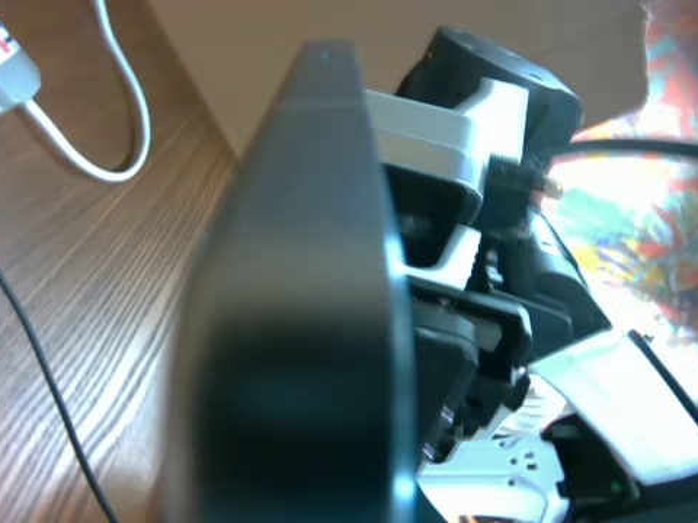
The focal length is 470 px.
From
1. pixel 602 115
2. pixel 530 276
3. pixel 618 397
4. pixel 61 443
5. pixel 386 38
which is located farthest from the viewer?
pixel 602 115

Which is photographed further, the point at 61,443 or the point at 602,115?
the point at 602,115

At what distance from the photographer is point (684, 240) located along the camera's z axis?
94.52 inches

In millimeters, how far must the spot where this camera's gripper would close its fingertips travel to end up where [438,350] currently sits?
53

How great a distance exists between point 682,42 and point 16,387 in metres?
2.534

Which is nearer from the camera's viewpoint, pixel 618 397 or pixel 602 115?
pixel 618 397

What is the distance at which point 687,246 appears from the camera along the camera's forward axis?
94.85 inches

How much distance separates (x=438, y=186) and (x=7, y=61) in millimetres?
427

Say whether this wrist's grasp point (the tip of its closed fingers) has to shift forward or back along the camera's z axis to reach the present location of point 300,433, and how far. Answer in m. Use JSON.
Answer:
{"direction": "back", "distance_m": 0.051}

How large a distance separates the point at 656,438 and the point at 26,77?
55.7cm

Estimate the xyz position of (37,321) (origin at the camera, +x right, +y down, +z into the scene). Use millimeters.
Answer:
(-249, 48, 364)

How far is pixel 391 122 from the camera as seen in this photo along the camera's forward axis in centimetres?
11.6

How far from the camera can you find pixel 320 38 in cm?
67.3

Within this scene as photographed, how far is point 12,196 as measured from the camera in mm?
374

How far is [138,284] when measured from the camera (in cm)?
48.8

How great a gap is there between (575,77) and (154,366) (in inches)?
27.30

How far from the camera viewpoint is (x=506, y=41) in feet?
2.216

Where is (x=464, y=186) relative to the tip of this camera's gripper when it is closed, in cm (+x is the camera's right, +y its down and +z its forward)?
(3.2, -5.2, 2.0)

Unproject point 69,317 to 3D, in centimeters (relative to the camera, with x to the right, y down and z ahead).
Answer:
(-24.1, 4.8, 39.4)

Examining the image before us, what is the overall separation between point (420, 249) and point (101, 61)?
1.801 feet

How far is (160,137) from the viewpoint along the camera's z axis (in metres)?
0.602

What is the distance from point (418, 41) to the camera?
0.674 meters

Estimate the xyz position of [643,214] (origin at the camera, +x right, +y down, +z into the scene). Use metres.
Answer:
(1.459, -0.234, 2.373)

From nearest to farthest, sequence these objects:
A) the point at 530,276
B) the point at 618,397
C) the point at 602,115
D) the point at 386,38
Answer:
the point at 530,276
the point at 618,397
the point at 386,38
the point at 602,115

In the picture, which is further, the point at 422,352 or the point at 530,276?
the point at 530,276

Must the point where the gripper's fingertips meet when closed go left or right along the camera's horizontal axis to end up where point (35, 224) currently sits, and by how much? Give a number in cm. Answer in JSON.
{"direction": "left", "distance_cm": 26.2}

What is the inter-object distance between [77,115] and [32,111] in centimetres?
6.3
